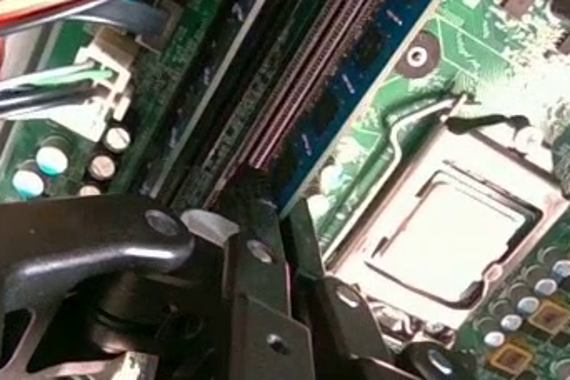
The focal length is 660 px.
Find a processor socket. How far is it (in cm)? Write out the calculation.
Location: (439, 237)
Endpoints: (385, 301), (516, 154)
Size in pixels = √((516 - 385)² + (301 - 154)²) = 197 px
Actual size ≈ 5.4 cm
Depth = focal length · actual size / size in pixels = 660 · 5.4 / 197 = 18.1 cm
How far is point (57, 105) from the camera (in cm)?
13.5
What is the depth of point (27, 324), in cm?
9.9
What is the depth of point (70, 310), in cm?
11.2
